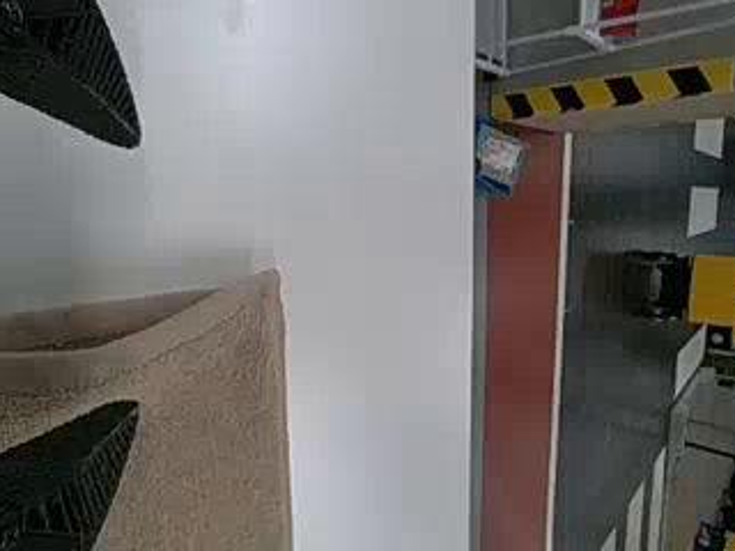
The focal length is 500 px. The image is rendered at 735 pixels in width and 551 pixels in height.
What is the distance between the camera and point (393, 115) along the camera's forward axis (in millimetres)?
351

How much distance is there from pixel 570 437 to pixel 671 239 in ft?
9.200

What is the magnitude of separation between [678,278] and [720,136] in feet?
12.118

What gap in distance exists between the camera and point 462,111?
0.412 m

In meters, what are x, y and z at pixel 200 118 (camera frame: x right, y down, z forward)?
(-0.084, -0.079, 0.245)

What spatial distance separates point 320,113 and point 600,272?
3.498 metres

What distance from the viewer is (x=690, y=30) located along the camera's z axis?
1534mm

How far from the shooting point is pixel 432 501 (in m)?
0.438

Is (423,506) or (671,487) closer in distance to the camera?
(423,506)

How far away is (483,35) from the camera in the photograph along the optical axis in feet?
6.048

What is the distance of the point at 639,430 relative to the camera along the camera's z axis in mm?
4668

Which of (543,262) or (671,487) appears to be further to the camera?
(671,487)

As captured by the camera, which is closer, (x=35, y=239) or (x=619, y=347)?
(x=35, y=239)

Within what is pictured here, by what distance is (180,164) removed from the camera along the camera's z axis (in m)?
0.240

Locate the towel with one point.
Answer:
(205,423)

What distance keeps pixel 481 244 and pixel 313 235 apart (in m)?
1.925

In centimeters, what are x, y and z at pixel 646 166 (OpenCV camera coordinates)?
(223.0, -87.7, 410.0)

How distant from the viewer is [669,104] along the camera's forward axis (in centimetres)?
189.6
